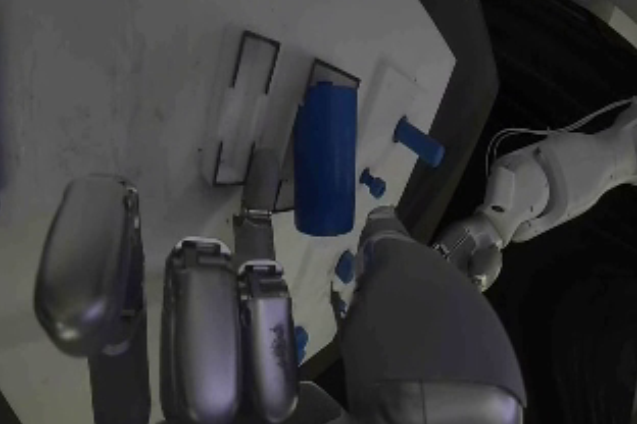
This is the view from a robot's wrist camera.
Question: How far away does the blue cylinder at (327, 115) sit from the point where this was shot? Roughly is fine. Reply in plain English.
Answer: Relative to the camera, the blue cylinder at (327, 115) sits at a depth of 12 centimetres.

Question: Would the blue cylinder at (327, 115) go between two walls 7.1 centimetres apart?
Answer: Yes.

